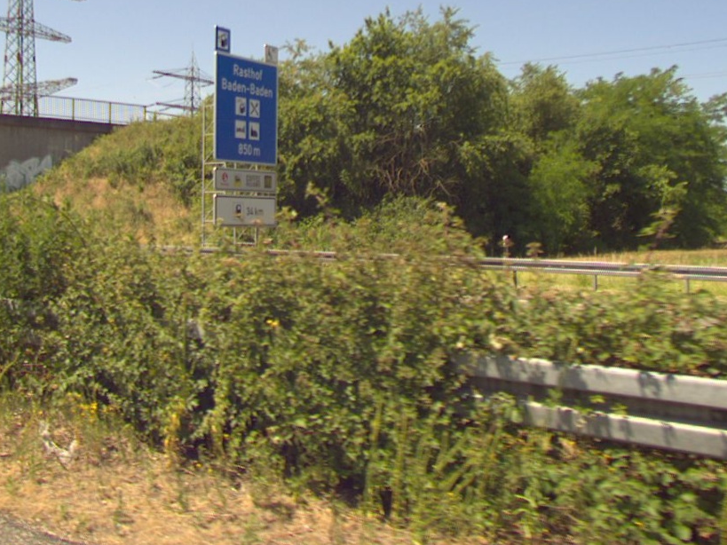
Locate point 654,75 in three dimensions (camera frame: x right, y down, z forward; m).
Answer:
(21.71, -14.63, 71.38)

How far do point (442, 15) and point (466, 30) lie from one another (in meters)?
1.54

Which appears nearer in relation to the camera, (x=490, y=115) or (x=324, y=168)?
(x=324, y=168)

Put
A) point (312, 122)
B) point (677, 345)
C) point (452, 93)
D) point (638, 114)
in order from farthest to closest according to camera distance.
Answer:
point (638, 114), point (452, 93), point (312, 122), point (677, 345)

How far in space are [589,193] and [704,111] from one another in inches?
972

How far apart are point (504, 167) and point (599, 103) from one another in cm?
2291

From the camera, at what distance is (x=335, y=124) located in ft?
142

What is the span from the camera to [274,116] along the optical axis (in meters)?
32.6

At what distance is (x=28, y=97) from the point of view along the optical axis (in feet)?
148

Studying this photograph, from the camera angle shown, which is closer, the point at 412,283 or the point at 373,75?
the point at 412,283

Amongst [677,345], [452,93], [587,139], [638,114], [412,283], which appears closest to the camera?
[677,345]

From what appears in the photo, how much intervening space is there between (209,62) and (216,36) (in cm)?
96

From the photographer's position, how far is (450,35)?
48636 millimetres

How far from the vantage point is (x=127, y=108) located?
4915 cm

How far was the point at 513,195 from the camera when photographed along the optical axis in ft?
166

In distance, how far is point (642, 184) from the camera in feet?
207

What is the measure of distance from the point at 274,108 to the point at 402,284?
1133 inches

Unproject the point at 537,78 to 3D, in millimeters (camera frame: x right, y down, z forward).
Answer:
(10475, -11597, 56407)

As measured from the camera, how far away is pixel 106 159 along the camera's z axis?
148ft

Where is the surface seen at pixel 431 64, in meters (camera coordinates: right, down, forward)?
(3.48, -10.55, 46.78)

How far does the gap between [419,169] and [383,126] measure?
296cm

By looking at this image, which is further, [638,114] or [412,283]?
[638,114]

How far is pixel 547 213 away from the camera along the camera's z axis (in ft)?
159
